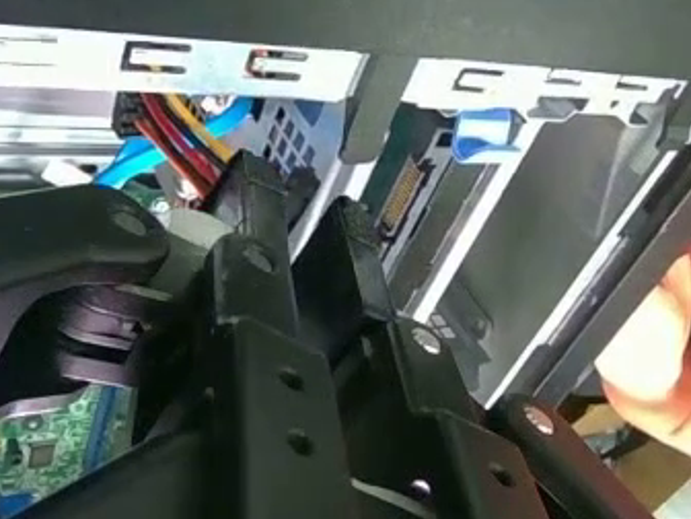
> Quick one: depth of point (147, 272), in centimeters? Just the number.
11.4
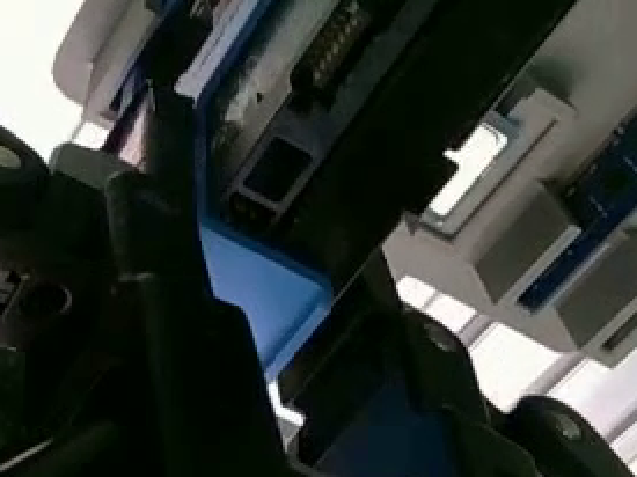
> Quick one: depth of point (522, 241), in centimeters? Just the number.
29.2
